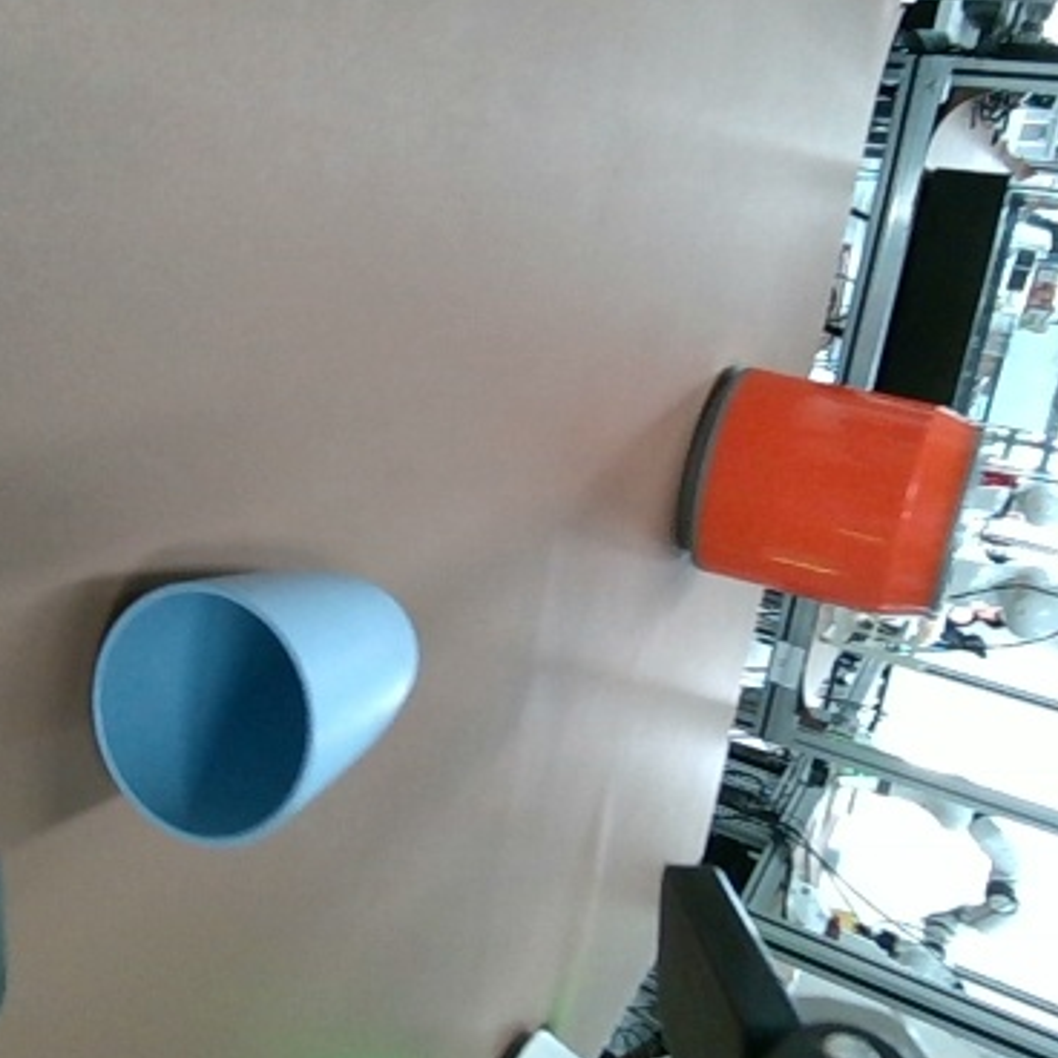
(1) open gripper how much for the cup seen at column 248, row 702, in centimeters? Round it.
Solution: 10 cm
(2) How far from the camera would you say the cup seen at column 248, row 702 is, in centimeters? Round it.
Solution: 38 cm
